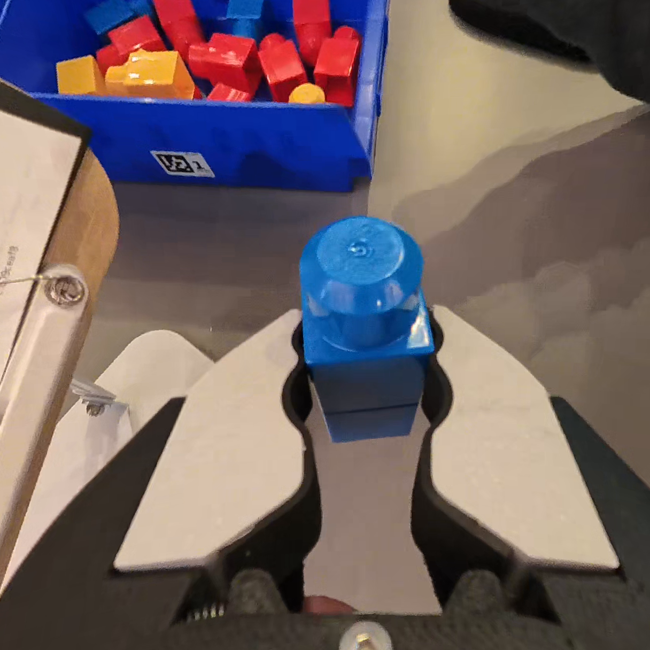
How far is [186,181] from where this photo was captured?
386 millimetres

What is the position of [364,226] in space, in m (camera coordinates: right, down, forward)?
(0.009, -0.021, 0.095)

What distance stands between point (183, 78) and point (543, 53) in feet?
1.040

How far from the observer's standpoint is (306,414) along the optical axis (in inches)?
4.23

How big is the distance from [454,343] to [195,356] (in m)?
0.267

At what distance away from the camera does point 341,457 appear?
0.302 metres

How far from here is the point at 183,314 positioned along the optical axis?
1.166ft

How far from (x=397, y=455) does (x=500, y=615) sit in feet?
0.837

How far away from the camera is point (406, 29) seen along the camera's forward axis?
0.416 m

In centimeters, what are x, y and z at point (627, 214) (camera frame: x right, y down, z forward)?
(24.3, -8.8, 32.6)

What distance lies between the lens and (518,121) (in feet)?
1.206

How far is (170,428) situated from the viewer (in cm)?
8.6

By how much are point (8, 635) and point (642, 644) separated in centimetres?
7.8

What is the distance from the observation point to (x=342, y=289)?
0.088m

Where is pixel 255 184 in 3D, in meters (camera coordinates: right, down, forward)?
(-0.055, -0.116, 0.376)

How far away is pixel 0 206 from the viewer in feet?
0.554

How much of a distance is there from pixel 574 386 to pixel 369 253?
271 millimetres
